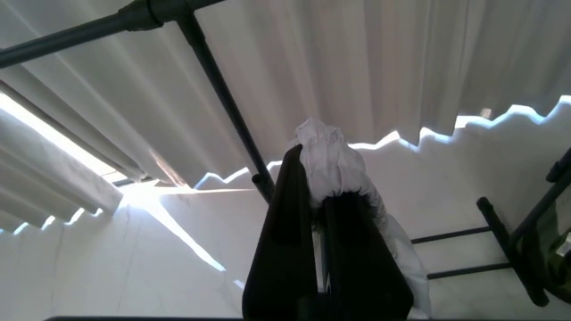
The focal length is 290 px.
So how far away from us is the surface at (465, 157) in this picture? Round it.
1.34 m, roughly.
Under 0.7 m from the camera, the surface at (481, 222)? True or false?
False.
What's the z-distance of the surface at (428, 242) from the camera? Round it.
1.16 m or so.
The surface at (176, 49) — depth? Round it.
Roughly 1.04 m.
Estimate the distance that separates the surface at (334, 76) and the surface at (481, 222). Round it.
Looks like 0.84 m.
